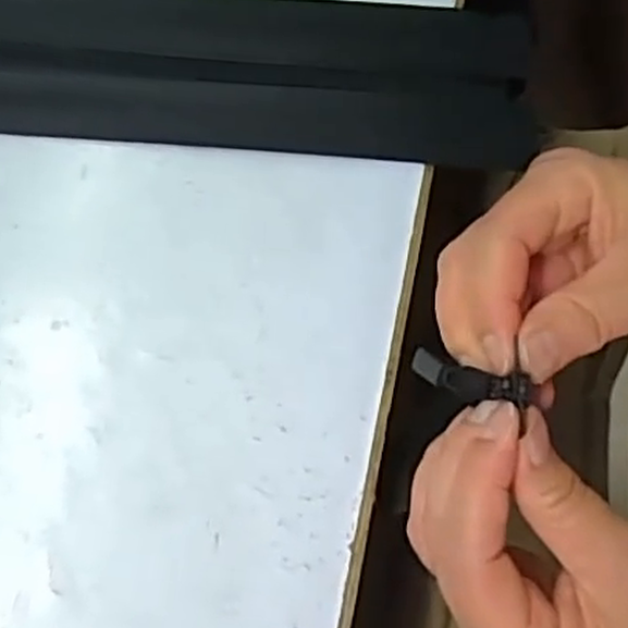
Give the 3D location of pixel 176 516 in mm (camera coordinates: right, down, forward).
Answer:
(-52, 74, 306)

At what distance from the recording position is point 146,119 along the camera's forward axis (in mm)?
332

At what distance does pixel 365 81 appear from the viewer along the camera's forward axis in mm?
340

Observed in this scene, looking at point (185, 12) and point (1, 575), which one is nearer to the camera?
point (1, 575)

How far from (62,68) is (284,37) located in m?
0.102

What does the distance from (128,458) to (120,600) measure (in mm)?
48

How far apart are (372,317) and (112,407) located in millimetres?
110

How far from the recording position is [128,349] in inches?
12.50

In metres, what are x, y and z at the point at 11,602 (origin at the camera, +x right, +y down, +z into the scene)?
(-0.111, 0.104, 0.297)

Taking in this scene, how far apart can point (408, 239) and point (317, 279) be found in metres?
0.042

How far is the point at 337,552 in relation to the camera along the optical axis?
308 mm

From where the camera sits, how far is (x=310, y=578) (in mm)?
306

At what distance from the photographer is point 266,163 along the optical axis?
1.091ft

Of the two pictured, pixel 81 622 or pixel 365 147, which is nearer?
pixel 81 622

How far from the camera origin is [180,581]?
0.302 meters

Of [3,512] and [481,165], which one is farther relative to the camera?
[481,165]

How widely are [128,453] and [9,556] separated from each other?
0.057m

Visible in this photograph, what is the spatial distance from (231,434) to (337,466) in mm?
42

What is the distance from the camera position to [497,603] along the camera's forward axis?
25.5cm

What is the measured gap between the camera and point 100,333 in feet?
1.046

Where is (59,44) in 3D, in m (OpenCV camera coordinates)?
(-0.117, -0.123, 0.338)
